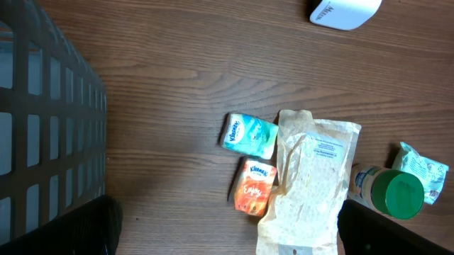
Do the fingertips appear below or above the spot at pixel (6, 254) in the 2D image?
Above.
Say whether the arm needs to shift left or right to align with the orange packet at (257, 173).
Right.
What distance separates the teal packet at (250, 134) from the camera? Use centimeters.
33 cm.
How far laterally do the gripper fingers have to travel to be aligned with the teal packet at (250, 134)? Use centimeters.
Right 3 cm.
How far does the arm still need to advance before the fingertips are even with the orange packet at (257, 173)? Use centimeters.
20 cm.
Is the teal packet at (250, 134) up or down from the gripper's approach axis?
Down.
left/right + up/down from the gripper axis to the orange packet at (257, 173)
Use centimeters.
Right 4 cm; down 13 cm.
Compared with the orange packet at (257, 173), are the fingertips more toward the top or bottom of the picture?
Bottom.
